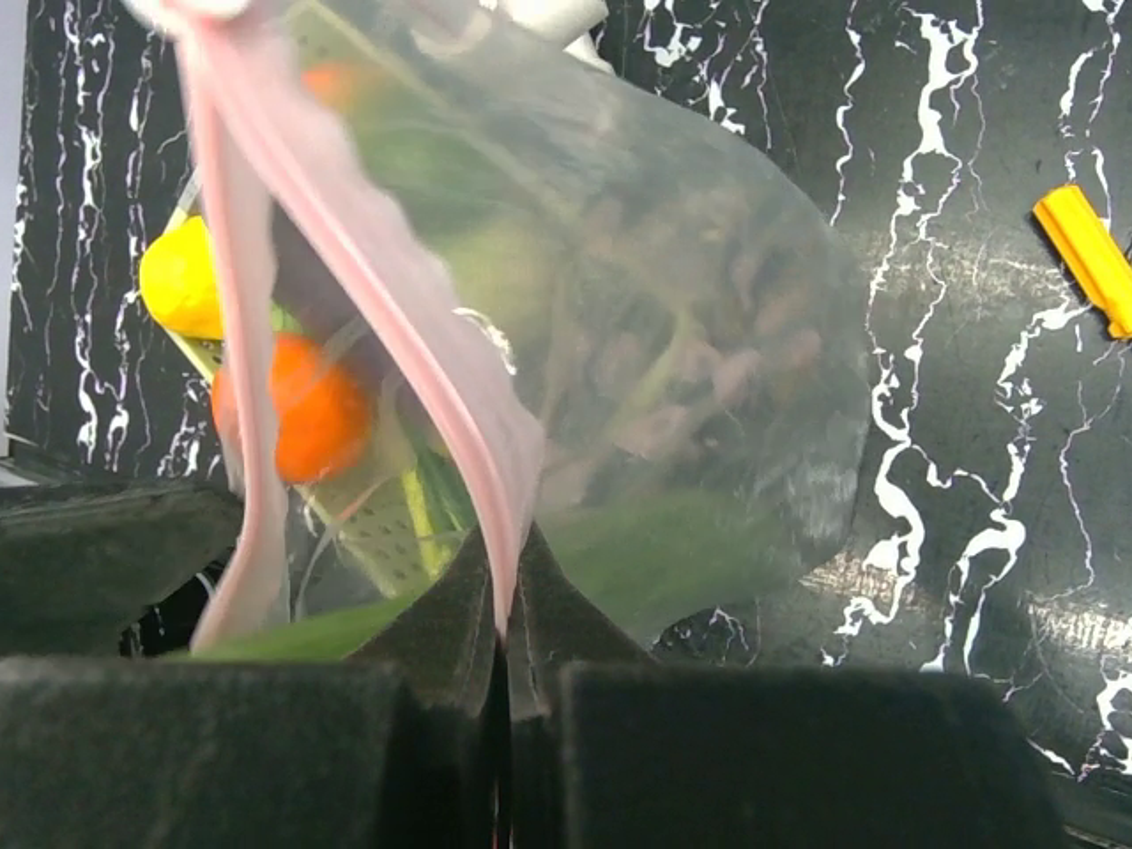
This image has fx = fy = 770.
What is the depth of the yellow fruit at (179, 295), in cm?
42.5
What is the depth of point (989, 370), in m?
0.344
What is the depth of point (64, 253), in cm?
64.0
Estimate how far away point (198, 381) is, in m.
0.573
